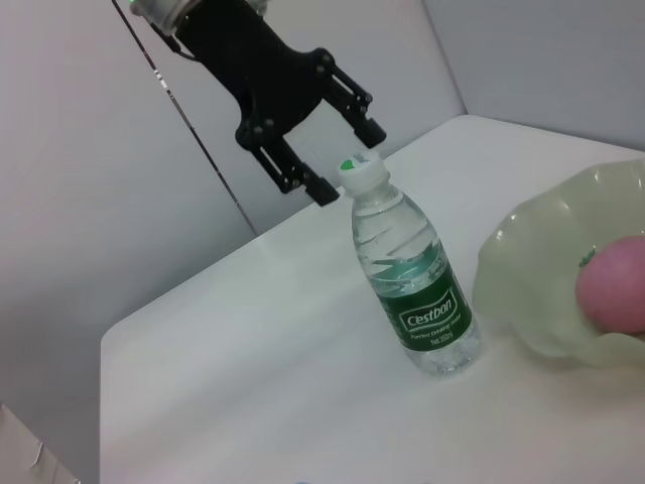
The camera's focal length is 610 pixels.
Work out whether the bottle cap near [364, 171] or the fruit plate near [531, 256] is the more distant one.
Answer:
The fruit plate
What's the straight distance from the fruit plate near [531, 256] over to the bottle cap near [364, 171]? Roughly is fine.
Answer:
~18 cm
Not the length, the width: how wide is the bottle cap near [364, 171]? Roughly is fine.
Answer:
~3 cm
